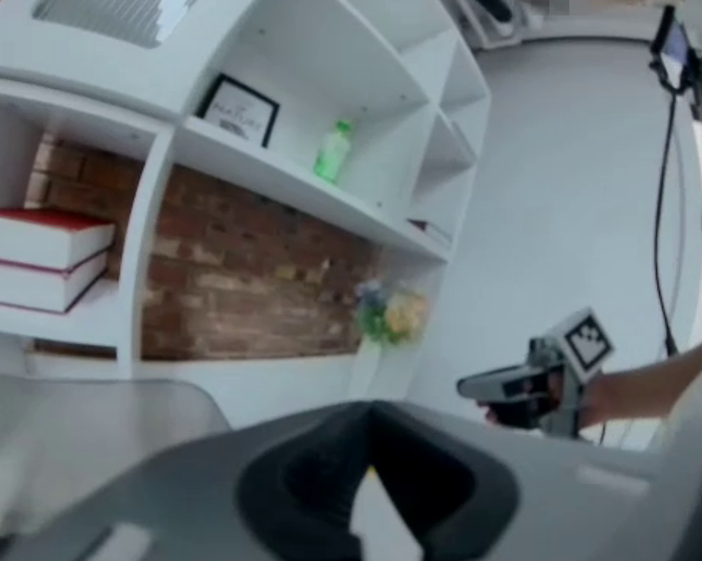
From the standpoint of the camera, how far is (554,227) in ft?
2.263

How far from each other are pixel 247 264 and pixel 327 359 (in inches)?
16.01

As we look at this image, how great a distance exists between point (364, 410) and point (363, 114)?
70.6 cm

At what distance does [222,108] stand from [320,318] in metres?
0.651

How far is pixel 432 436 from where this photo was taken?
64mm

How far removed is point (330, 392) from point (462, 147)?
0.854 metres

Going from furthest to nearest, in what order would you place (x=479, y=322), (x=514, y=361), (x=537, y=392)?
1. (x=479, y=322)
2. (x=514, y=361)
3. (x=537, y=392)

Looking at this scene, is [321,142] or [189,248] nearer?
[189,248]

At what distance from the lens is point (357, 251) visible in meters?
0.832

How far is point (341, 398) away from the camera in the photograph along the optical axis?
2.260 feet

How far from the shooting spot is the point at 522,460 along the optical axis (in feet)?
0.134

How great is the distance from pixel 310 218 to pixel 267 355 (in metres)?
0.445

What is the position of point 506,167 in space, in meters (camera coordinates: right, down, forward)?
(0.686, -0.515, 0.851)

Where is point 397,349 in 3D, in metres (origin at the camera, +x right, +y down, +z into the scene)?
(0.153, 0.230, 0.745)

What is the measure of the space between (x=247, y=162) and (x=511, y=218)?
0.963 m

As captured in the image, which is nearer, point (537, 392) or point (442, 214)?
point (537, 392)

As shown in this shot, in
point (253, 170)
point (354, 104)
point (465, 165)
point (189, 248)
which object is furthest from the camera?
point (465, 165)

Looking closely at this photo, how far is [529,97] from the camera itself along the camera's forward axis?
2.561ft

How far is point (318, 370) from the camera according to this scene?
741 mm

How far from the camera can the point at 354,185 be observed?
1.865 feet

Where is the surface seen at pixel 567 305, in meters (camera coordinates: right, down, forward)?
(0.762, 0.086, 0.627)

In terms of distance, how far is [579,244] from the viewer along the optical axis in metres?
0.618
